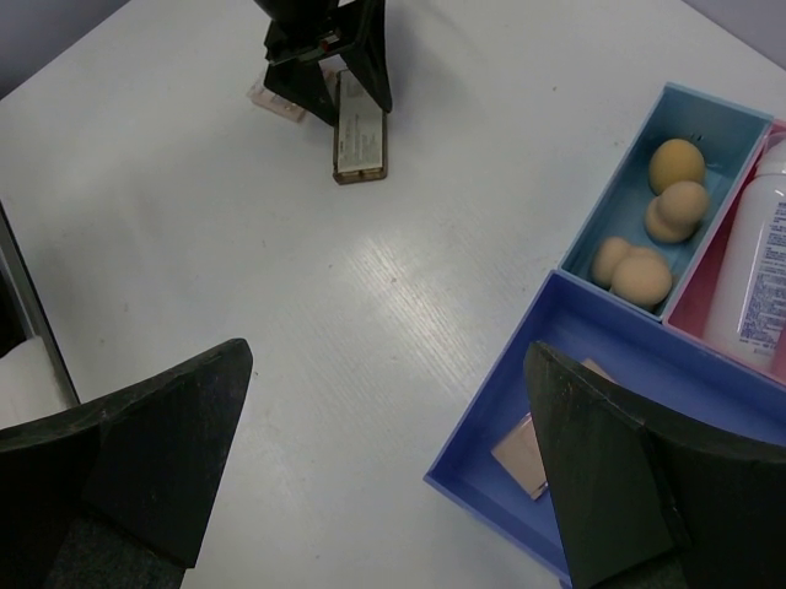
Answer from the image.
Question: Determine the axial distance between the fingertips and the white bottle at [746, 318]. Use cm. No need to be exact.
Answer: around 11 cm

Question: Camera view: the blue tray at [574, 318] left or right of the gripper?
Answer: right

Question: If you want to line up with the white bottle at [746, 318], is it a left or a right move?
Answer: right

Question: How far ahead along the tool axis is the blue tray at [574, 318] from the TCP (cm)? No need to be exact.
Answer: around 15 cm

